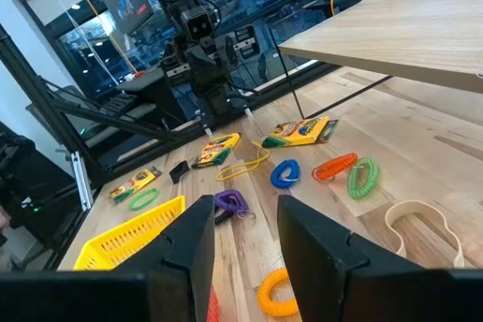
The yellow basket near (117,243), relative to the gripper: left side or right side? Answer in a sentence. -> In this image, the yellow basket near (117,243) sits on the gripper's left.
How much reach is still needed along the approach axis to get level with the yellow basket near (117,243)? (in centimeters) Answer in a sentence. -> The fingertips would draw level with the yellow basket near (117,243) after a forward move of 24.1 cm.
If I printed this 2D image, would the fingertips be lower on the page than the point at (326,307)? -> No.
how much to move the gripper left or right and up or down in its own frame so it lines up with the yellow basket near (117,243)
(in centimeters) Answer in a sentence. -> To line the gripper up with the yellow basket near (117,243) in its own frame, it should move 15.6 cm left and 19.8 cm down.
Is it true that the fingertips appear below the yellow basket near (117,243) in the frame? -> No.
